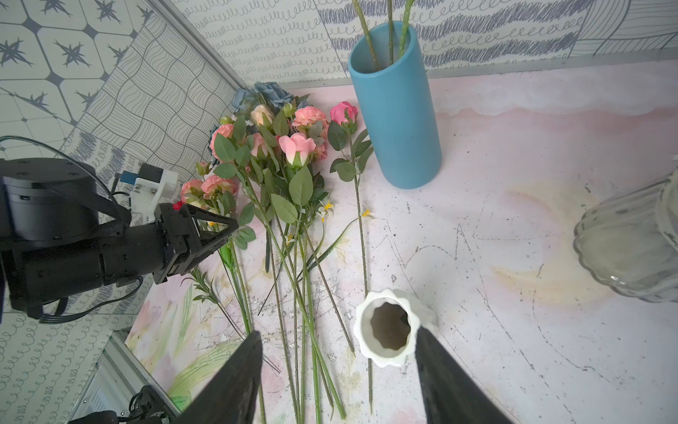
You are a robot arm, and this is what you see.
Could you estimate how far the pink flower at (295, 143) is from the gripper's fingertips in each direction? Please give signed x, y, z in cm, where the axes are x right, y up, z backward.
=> (-7.1, 15.5, -32.1)
